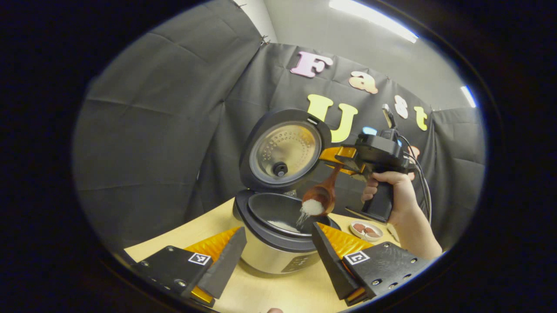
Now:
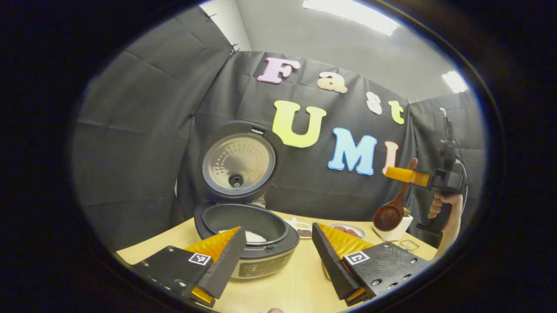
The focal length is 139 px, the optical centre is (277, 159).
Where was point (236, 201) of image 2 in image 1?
[276, 191]
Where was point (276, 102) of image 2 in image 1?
[309, 96]
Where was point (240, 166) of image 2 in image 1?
[286, 154]
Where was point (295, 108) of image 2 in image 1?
[328, 103]
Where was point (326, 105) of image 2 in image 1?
[357, 104]
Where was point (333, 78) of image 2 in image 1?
[364, 78]
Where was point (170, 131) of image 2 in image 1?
[200, 115]
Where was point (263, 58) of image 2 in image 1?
[295, 51]
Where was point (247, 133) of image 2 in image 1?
[302, 122]
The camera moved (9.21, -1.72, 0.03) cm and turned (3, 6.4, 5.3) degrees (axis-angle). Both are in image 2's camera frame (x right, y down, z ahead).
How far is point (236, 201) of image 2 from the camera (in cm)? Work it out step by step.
In image 1: (276, 191)
Lens distortion: too large to triangulate
Depth by eye ≈ 41.4 cm
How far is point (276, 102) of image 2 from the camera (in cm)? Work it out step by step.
In image 1: (309, 96)
Lens distortion: too large to triangulate
Depth by eye ≈ 90.4 cm
